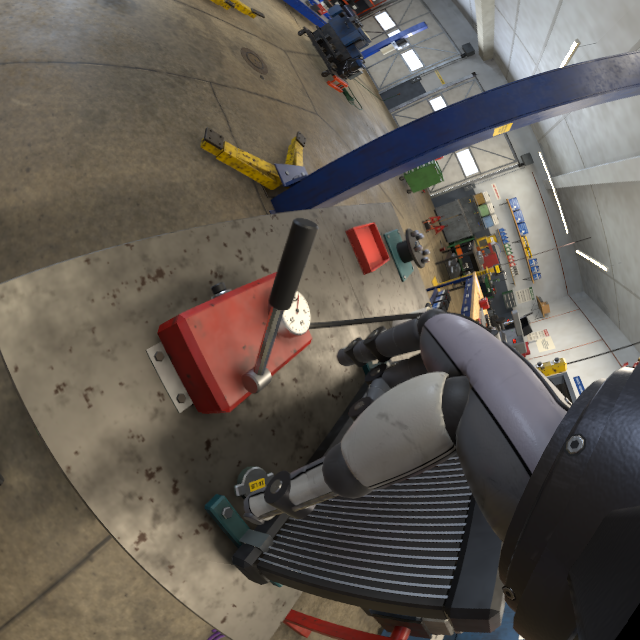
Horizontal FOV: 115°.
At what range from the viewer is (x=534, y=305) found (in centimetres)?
841.5

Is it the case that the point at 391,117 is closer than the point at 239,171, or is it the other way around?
the point at 239,171

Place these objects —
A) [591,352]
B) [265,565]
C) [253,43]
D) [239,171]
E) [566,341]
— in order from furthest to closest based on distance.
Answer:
[566,341]
[591,352]
[253,43]
[239,171]
[265,565]

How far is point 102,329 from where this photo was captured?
31.0 centimetres

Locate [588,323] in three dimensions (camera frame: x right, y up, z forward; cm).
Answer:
(657.7, -8.6, 586.3)

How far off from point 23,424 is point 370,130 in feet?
21.16

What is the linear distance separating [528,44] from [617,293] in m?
5.40

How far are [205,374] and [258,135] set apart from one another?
8.187 feet

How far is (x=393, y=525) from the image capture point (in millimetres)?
308

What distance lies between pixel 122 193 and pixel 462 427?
1.64 m

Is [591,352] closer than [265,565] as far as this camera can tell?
No

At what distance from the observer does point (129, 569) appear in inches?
31.85

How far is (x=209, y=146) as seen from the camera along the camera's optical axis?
165.6 cm

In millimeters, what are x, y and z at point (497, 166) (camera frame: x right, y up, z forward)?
(5192, 4490, 7571)

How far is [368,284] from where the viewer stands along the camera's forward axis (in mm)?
935

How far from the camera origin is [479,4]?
3.66 m

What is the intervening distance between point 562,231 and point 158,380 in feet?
34.23

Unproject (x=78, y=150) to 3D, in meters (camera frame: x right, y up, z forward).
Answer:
(-1.126, 0.791, 1.035)

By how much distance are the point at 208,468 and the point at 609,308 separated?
8.62m

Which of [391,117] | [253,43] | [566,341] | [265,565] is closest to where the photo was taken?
[265,565]

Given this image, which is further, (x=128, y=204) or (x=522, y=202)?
(x=522, y=202)

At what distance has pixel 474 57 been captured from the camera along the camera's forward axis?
21.053 ft

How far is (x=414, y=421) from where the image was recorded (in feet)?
0.24
